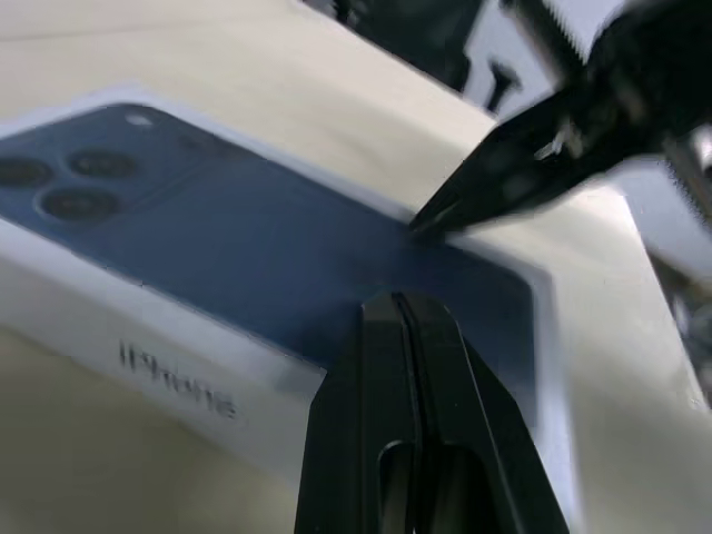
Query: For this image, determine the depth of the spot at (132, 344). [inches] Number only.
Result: 3.9
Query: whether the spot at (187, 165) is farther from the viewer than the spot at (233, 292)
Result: yes
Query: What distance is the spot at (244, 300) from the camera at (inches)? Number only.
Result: 4.2
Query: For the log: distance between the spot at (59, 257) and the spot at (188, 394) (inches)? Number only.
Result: 1.7
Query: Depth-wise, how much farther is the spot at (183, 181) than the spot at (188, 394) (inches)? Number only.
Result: 1.5
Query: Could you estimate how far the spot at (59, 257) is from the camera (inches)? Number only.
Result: 4.0
